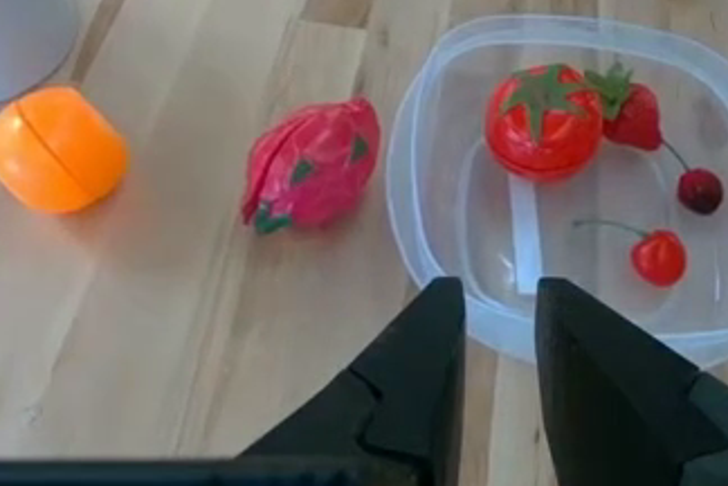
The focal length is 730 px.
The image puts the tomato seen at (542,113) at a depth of 335 millimetres.
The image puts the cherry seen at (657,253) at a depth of 328 millimetres.
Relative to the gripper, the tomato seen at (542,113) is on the right.
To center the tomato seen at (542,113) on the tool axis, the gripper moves 33 millimetres right and 25 millimetres down.
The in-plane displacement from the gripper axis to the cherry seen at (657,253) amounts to 84 millimetres right and 83 millimetres down.
